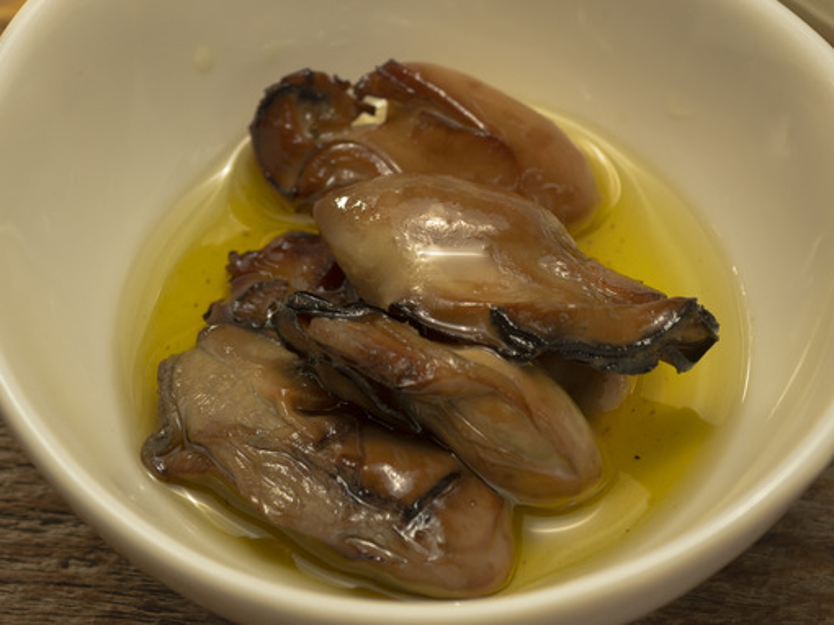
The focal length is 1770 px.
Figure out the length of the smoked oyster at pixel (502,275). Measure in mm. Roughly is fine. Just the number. 45
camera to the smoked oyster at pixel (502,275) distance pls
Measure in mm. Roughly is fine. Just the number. 190
